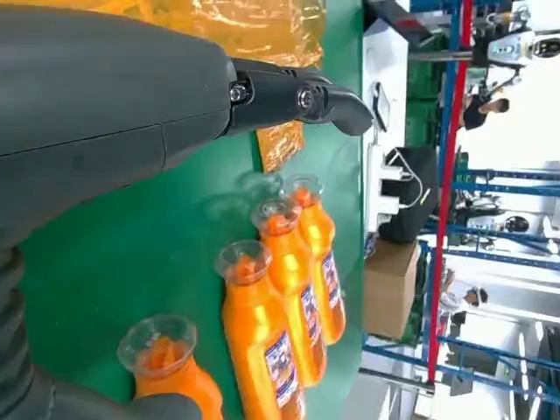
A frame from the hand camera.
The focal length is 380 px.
Prompt: Camera distance of pixel (x=269, y=234)?
A. 772mm B. 470mm
Response: B

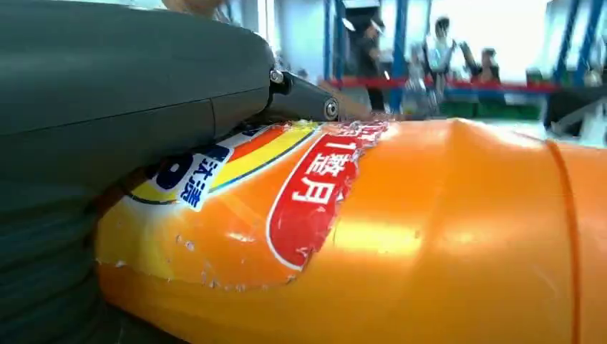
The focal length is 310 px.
Prompt: Camera distance of pixel (x=581, y=137)?
A. 1430mm B. 681mm
Response: B

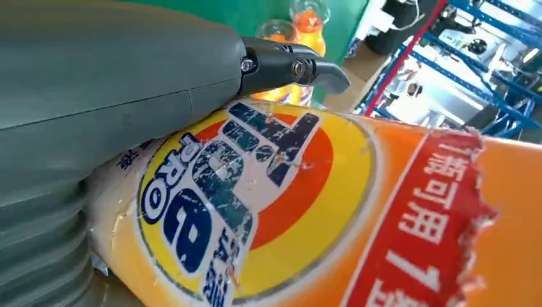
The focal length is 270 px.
Prompt: Camera distance of pixel (x=366, y=70)?
A. 449mm B. 976mm C. 2122mm
Response: B

